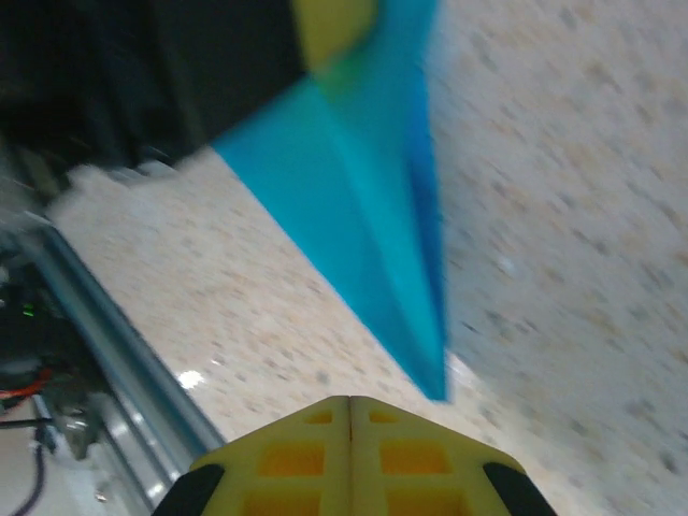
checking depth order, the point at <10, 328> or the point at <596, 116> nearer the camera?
The point at <596, 116>, by the look of it.
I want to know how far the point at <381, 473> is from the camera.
Roughly 6.2 cm.
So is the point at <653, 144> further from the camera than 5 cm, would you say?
yep
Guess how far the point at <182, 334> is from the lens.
Looks like 20.9 cm.
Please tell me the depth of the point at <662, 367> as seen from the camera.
Approximately 8.7 cm.
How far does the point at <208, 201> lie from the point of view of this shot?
Depth: 18.9 cm.
